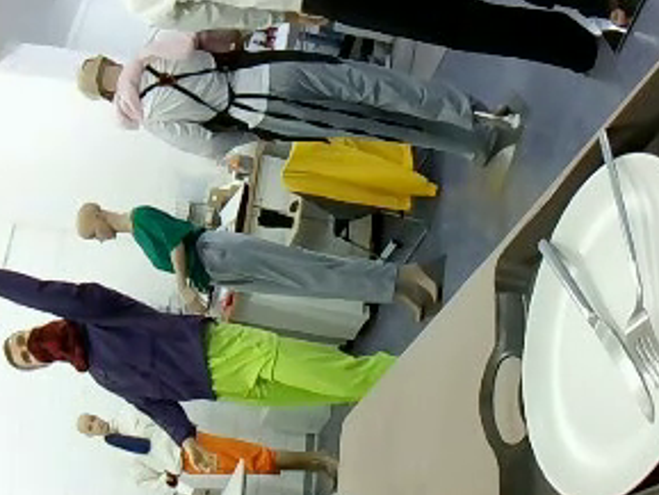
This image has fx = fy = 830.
Looking through the camera, the spot at (x=204, y=247) is about 334.9cm away.
The spot at (x=247, y=382) has a depth from the camera of 304.1cm.
The camera's distance to the spot at (x=609, y=304) comes out to 59.1cm.
From the look of it, the spot at (x=436, y=425) is 94.6cm from the camera.
The spot at (x=571, y=354) and the spot at (x=609, y=304) are 6.5cm apart.
